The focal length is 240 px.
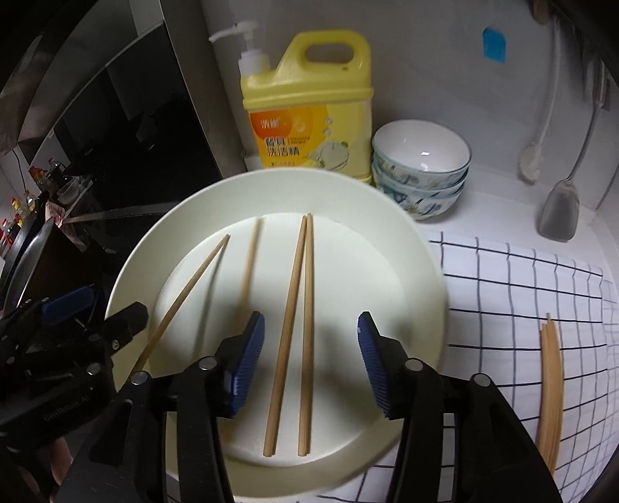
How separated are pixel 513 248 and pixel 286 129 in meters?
0.303

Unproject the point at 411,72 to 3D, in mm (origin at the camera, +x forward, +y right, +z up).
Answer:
(204, 124, 238)

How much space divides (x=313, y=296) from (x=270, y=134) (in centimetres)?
17.9

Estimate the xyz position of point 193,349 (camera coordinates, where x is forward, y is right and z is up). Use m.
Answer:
(0.195, -0.111, -0.080)

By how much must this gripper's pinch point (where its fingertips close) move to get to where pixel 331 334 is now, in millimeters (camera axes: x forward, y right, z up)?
(62, 16, -22)

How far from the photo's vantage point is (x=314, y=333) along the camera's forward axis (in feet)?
0.633

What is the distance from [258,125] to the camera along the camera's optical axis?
8.87 inches

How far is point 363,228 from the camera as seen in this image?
23.6cm

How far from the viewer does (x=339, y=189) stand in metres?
0.227

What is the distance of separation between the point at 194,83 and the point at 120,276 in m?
0.238

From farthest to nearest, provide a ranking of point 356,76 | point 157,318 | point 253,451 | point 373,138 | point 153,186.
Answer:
point 153,186 → point 373,138 → point 157,318 → point 356,76 → point 253,451

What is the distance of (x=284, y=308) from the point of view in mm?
209

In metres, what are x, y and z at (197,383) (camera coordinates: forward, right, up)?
(0.064, -0.037, -0.039)

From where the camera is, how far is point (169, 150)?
0.272m

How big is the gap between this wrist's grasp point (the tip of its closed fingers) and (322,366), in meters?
0.065

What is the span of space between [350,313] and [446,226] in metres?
0.184

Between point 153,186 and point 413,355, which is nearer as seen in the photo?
point 413,355

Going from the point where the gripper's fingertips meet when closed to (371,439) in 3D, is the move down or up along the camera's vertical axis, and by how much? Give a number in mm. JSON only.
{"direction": "down", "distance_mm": 74}

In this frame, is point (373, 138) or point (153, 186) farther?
point (153, 186)

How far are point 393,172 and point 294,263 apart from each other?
139 millimetres

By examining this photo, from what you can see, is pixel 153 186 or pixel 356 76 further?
pixel 153 186

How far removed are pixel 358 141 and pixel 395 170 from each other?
5.4 centimetres

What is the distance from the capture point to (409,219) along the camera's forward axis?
176 mm

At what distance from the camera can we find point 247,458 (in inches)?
5.25

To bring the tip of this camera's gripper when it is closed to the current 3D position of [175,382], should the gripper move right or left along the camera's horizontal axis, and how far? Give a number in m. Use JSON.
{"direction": "left", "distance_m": 0.051}

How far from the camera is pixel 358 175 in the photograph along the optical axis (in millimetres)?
272

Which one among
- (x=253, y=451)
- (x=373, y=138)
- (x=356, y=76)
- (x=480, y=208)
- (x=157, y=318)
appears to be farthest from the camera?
(x=480, y=208)
